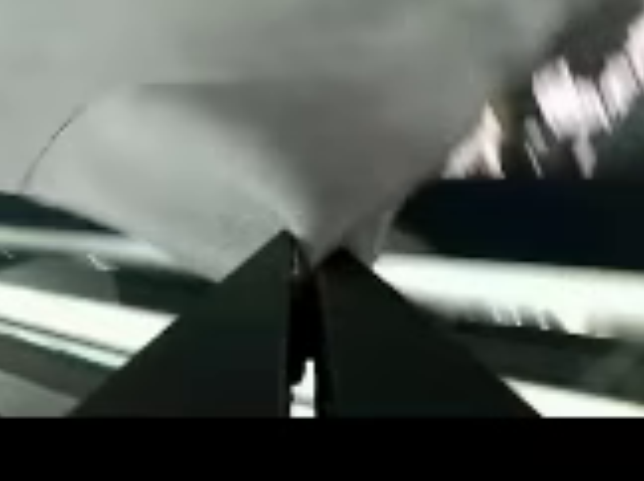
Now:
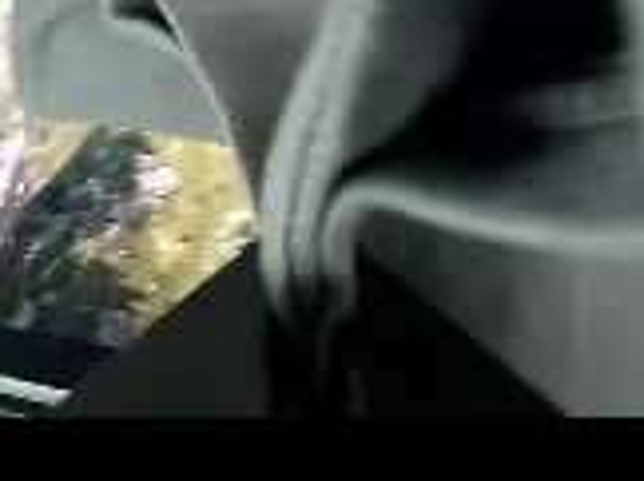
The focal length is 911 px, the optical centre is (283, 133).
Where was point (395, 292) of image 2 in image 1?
on the gripper
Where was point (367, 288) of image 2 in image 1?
on the gripper
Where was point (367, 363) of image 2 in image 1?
on the gripper
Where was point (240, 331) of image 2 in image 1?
on the gripper
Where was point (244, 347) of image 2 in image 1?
on the gripper
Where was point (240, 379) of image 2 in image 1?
on the gripper
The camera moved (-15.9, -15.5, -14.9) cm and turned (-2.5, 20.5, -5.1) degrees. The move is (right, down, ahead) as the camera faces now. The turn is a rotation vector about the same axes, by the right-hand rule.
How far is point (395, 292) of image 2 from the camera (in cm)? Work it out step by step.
Match in image 1: it moves with the camera, so can't triangulate
Depth: about 13.2 cm
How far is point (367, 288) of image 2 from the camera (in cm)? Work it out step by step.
Match in image 1: it moves with the camera, so can't triangulate
Depth: about 13.3 cm
